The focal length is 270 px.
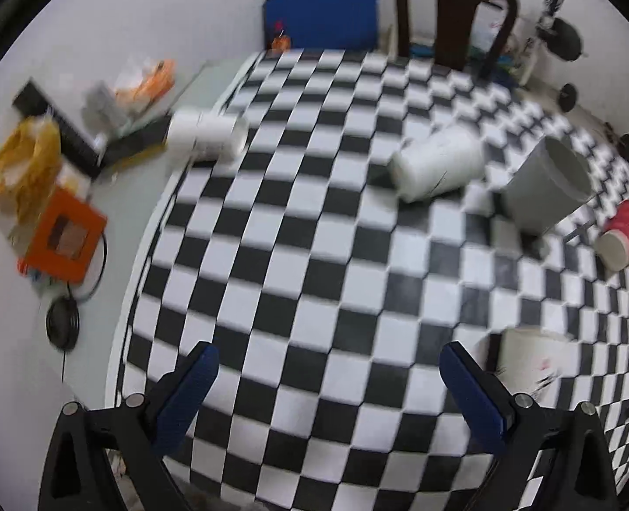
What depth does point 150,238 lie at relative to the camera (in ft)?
0.935

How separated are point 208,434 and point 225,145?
0.308 meters

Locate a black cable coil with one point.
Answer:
(63, 322)

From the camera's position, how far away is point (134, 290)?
264mm

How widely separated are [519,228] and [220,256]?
12.93 inches

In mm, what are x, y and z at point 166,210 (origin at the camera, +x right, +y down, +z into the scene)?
(-184, -56, 296)

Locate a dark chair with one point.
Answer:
(452,16)

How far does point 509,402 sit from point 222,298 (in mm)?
243

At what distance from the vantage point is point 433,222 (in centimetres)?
25.1

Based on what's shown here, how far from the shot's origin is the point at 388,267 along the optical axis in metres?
0.242

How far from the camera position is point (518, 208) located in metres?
0.224

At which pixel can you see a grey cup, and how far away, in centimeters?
[549,185], 16.9 centimeters

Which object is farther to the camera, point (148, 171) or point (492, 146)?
point (148, 171)

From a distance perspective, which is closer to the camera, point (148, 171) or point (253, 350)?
point (253, 350)

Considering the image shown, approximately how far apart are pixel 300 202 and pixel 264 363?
0.162m

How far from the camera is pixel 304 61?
37.5 cm

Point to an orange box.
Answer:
[65, 239]

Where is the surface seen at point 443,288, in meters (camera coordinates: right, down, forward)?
(0.120, 0.031, 0.229)

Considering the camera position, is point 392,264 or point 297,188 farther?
point 297,188

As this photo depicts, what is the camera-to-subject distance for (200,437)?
0.665ft

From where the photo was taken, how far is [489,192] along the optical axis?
0.842 ft

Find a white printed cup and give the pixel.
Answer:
(533,362)

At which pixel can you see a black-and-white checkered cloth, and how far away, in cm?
(308, 248), 25.7 cm
